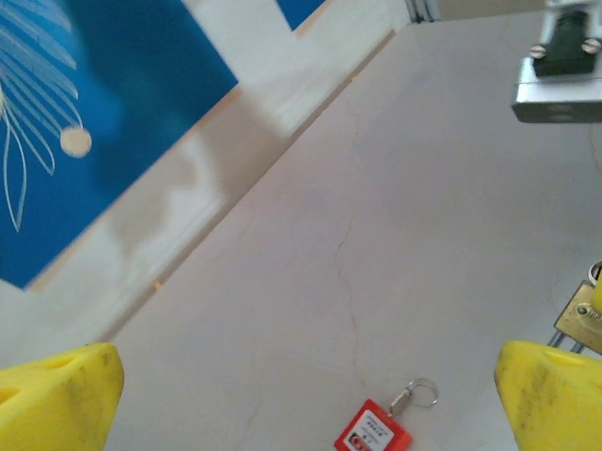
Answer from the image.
The difference in camera distance, the point at <126, 299> minus the point at <403, 146>, is 7 centimeters.
In this image, the point at <243, 32> is behind the point at <341, 348> by roughly 20 centimeters.
The point at <327, 374> has a depth from the camera of 34 centimeters.
